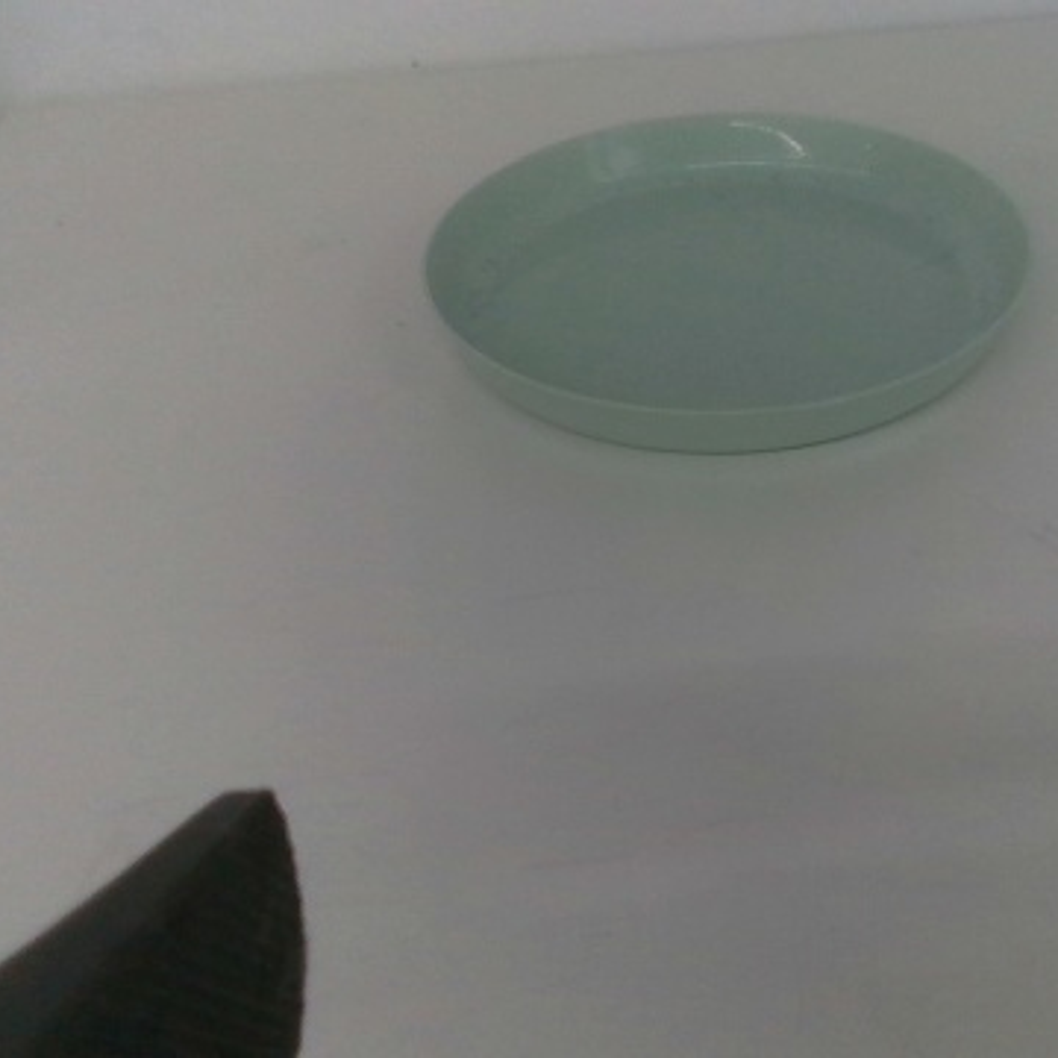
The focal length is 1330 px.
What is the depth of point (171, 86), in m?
0.586
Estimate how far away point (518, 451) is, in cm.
36.9
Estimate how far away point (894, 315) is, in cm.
40.9
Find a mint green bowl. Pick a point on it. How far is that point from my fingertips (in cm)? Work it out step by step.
Where the fingertips would meet: at (726, 854), depth ≈ 11.9 cm
Mint green bowl: at (730, 277), depth ≈ 43.2 cm
Ahead = object depth − fingertip depth = 43.2 − 11.9 = 31.3 cm
Right of the fingertips ≈ 1.1 cm
Down from the fingertips ≈ -11.2 cm
Total distance = √(ahead² + right² + down²) = √(31.3² + 1.1² + (-11.2)²) = 33.3 cm
